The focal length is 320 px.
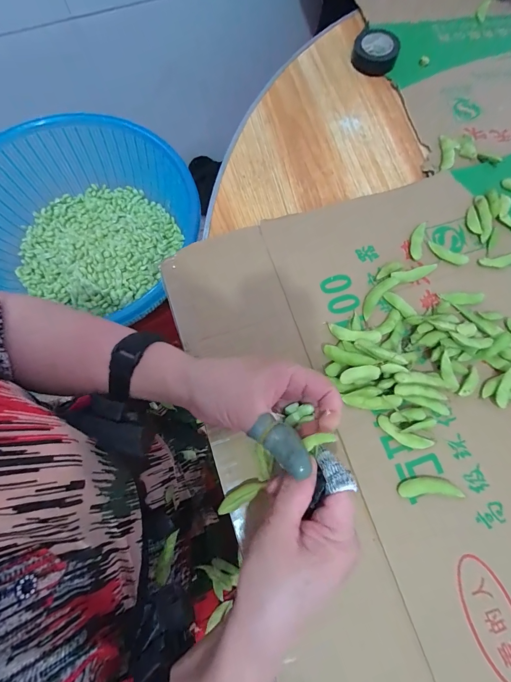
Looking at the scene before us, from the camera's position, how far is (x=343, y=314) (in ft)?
1.104

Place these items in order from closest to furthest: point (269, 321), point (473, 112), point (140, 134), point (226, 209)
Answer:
point (269, 321) < point (226, 209) < point (473, 112) < point (140, 134)

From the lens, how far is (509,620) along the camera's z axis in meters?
0.260

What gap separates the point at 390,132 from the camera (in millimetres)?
414

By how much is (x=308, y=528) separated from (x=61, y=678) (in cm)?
16.7

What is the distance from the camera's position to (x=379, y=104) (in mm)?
424

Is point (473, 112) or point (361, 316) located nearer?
point (361, 316)

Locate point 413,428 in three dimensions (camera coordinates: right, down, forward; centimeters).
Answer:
(14.4, 8.0, 29.4)

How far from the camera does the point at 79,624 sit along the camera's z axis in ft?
0.722

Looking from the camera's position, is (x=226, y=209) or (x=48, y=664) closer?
(x=48, y=664)

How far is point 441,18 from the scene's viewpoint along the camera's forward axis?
0.471m

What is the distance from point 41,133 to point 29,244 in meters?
0.194

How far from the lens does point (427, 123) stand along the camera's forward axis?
41.8 centimetres

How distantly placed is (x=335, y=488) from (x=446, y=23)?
647 mm

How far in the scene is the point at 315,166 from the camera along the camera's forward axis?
396 millimetres

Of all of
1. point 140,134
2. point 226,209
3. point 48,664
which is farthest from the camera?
point 140,134

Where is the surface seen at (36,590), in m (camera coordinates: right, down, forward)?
(-0.133, 0.151, 0.194)

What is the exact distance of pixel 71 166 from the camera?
61.2 cm

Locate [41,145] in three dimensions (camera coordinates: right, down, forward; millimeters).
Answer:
(-381, -348, 571)

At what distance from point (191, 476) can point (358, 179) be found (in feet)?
1.644

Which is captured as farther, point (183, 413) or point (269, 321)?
point (183, 413)

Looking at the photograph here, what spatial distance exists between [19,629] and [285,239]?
365mm

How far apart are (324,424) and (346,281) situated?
0.167 meters
